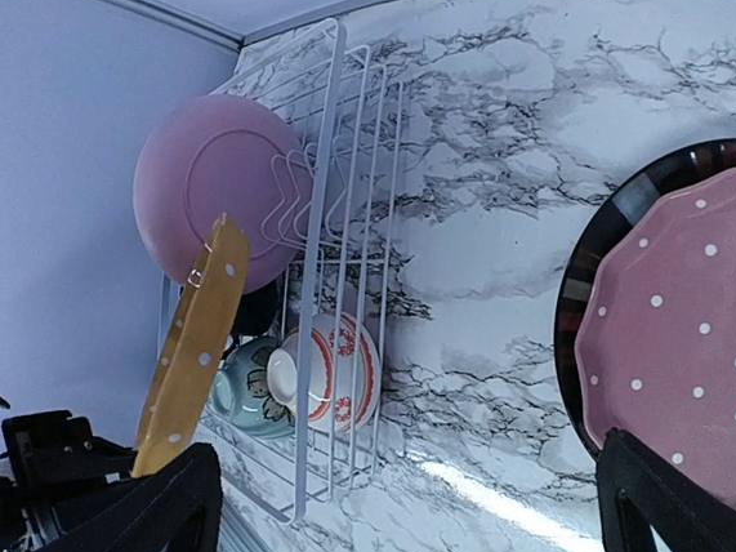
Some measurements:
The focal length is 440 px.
(1) left/right distance from the fingertips to the black plate near (694, 163)
Solution: Estimate: 6.6 inches to the right.
(2) My fingers vs the pink plate near (700, 343): how far apart, left to right?
Solution: 6.4 inches to the right to line up with the pink plate near (700, 343).
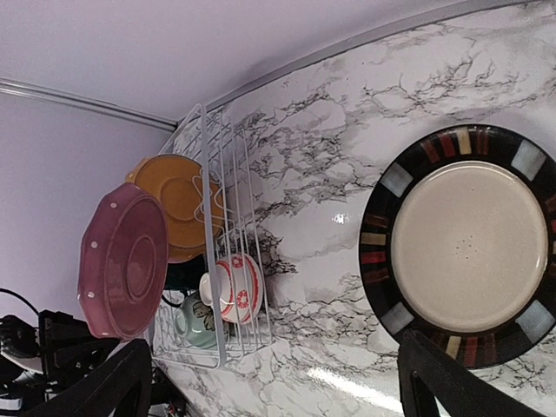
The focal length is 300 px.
(3) left/right distance from the fingertips to the pink plate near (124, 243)
Solution: Estimate: 5.9 inches to the left.
